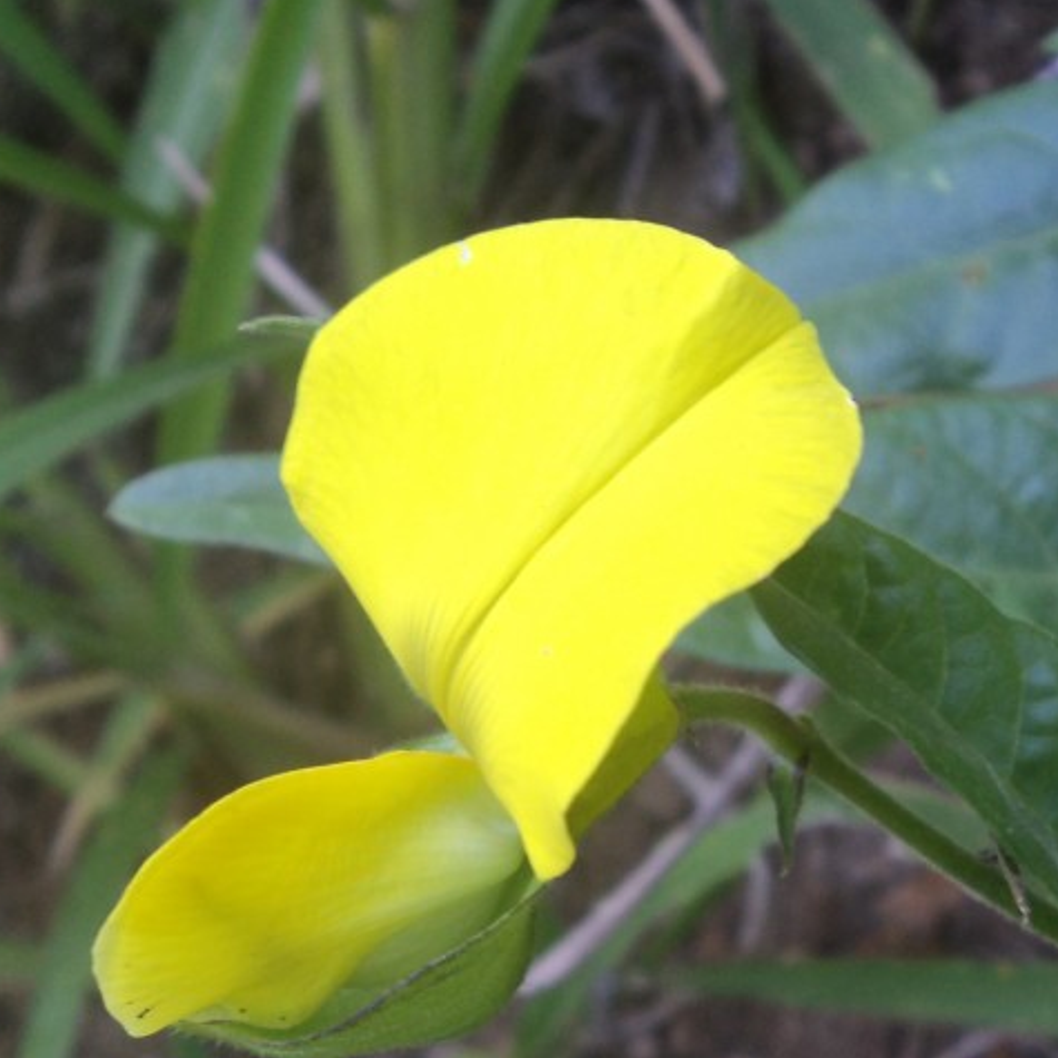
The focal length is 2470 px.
the yellow flower located at (491, 598) z-depth ... 0.082 m
the plant stem located at (860, 794) observed depth ... 0.090 m
depth at the green leaflet located at (1039, 526) ... 0.111 m
Distance (the yellow flower located at (491, 598), the plant stem located at (860, 794)) ... 0.016 m
